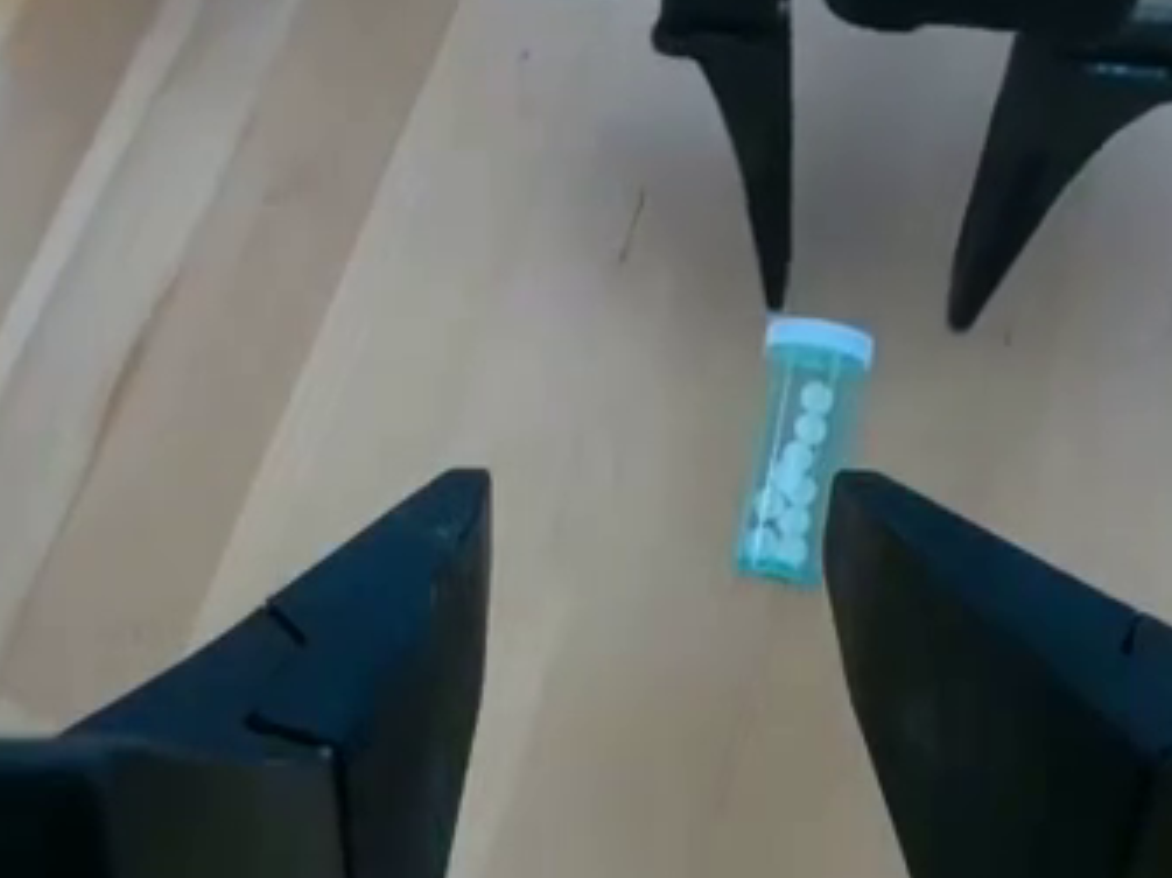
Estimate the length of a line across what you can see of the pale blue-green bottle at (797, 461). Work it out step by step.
Physical span ≈ 6.5 cm
Opposite edges: (774, 579), (825, 322)
Apparent span = √((825 - 774)² + (579 - 322)²) = 262 px
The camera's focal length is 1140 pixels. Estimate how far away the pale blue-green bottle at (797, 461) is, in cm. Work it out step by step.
Depth = focal length · physical span / apparent span = 1140 · 6.5 / 262 = 28.3 cm
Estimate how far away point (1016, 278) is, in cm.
29.4
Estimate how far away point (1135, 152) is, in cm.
30.0
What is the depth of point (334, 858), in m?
0.064
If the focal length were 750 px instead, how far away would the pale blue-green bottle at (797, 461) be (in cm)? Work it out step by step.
Depth = focal length · physical span / apparent span = 750 · 6.5 / 262 = 18.6 cm
